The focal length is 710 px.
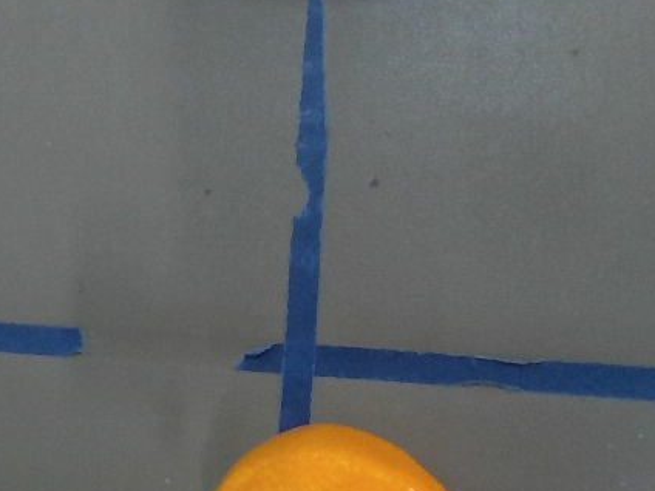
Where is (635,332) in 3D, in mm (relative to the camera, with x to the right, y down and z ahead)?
(91, 26, 217)

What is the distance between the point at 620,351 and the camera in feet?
0.712

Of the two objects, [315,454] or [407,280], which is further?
[407,280]

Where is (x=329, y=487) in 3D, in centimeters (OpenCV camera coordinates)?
(0.1, 5.8, 17.0)

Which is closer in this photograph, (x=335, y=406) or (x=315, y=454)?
(x=315, y=454)

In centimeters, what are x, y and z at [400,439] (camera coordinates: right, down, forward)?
(2.2, 5.9, 21.9)

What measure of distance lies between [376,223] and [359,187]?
1.3 centimetres

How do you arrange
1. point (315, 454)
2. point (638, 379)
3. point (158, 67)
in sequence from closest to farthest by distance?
point (315, 454) → point (638, 379) → point (158, 67)

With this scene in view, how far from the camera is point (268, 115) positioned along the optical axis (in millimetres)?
235

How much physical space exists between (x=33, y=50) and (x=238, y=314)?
118 mm

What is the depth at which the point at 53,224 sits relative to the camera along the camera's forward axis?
23.7 centimetres

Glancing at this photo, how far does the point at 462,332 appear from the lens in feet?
0.726

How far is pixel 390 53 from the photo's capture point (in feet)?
0.766

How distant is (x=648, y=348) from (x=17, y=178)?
0.687 ft

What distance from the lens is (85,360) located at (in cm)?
23.1

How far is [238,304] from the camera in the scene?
0.750 feet

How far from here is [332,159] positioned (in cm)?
23.1

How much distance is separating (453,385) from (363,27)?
118mm

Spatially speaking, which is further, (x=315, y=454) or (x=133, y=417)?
(x=133, y=417)

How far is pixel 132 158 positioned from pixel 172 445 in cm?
9.5

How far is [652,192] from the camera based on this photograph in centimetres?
22.1

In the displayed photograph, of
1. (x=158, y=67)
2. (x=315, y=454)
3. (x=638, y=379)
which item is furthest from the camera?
(x=158, y=67)

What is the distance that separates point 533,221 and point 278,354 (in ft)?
0.293
